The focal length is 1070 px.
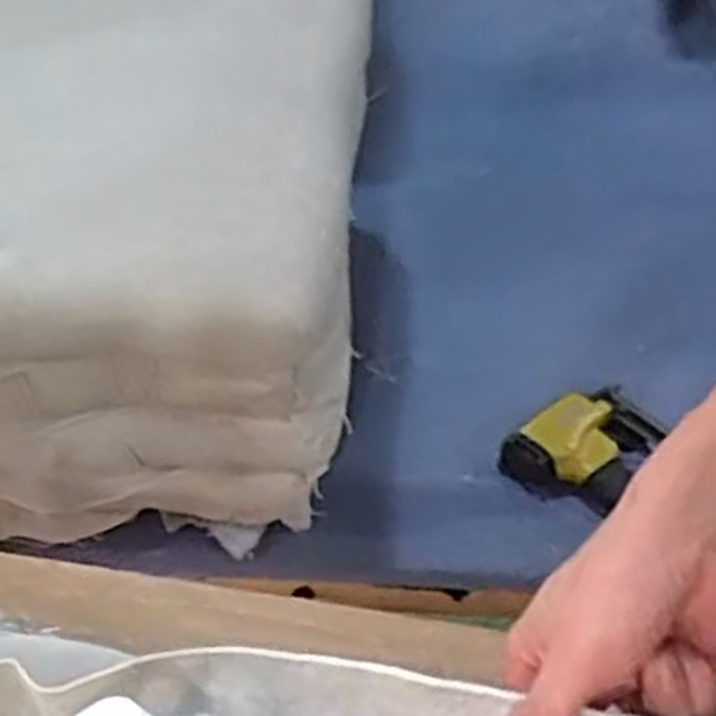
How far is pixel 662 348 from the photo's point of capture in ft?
4.037

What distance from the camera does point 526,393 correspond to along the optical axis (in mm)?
1213

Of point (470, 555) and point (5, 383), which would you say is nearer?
point (5, 383)

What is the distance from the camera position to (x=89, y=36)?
0.837 metres

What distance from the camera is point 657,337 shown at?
1.241 m

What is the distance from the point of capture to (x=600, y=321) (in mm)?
1249

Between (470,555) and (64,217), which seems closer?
(64,217)

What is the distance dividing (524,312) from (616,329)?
101mm

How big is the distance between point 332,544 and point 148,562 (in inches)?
6.37

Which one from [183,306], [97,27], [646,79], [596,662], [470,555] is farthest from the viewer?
[646,79]

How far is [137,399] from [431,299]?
0.514 m

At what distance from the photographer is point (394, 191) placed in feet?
4.036

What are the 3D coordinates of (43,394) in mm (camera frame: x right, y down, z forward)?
(-223, 25, 746)

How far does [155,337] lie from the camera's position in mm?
706

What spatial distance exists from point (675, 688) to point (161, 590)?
263 mm

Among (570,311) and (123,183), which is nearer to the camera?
(123,183)

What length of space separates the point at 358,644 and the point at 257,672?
13.6 cm

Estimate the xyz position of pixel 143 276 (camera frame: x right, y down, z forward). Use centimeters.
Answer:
(-13.6, -5.2, 68.2)

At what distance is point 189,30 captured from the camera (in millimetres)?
873

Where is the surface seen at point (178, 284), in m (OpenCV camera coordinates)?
(-0.115, -0.047, 0.687)

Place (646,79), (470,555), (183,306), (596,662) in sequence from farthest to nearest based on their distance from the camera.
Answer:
(646,79)
(470,555)
(183,306)
(596,662)

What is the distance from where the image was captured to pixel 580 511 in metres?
0.992

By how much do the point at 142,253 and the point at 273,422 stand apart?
0.179m
